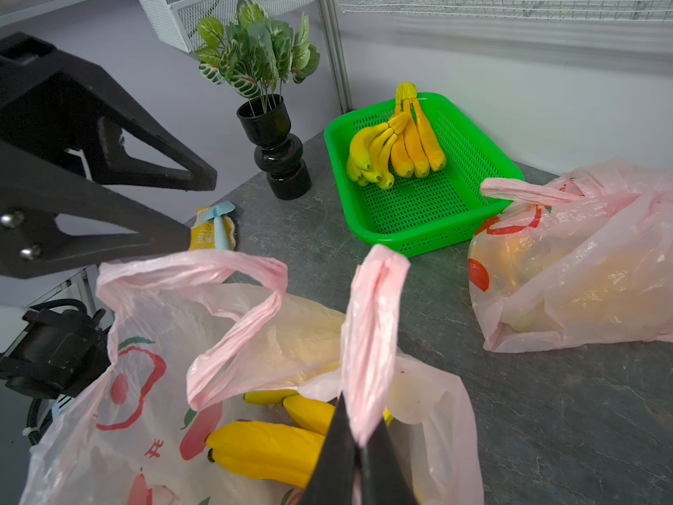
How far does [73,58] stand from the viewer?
13.6cm

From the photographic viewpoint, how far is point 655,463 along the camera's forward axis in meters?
0.260

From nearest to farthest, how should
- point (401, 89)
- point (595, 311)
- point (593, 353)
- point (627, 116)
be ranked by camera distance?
point (595, 311), point (593, 353), point (627, 116), point (401, 89)

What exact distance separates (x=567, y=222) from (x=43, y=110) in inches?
16.46

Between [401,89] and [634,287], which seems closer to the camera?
[634,287]

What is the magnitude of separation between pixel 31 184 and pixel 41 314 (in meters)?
0.370

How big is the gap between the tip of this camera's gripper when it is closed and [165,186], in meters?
0.142

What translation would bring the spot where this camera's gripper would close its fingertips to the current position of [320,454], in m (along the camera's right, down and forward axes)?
(-0.011, 0.002, -0.019)

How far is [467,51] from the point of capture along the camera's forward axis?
524 mm

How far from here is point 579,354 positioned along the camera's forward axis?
327 millimetres

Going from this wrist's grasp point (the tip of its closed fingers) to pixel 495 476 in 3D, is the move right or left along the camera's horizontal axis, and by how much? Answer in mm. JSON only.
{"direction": "right", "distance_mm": 157}

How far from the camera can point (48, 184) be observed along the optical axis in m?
0.106

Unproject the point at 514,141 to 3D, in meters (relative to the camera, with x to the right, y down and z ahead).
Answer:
(0.361, -0.209, 0.543)

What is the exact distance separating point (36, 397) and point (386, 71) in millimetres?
815

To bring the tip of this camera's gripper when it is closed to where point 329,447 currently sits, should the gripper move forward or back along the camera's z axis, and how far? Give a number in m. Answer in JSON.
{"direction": "back", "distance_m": 0.020}

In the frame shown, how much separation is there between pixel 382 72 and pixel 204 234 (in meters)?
0.560

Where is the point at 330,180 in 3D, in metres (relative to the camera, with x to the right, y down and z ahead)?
(-0.010, -0.154, 0.646)

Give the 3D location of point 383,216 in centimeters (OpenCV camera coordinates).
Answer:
(9.3, -6.5, 53.3)

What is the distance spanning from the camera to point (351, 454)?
7.0 cm

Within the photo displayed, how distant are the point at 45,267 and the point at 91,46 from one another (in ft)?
1.863

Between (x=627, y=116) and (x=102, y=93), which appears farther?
(x=627, y=116)

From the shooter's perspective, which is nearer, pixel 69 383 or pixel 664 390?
pixel 664 390

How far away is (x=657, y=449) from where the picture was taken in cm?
26.4

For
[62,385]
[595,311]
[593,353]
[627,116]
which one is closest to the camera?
[595,311]

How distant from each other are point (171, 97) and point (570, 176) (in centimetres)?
68.9

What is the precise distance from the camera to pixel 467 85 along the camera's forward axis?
556 mm

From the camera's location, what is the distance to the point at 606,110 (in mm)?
411
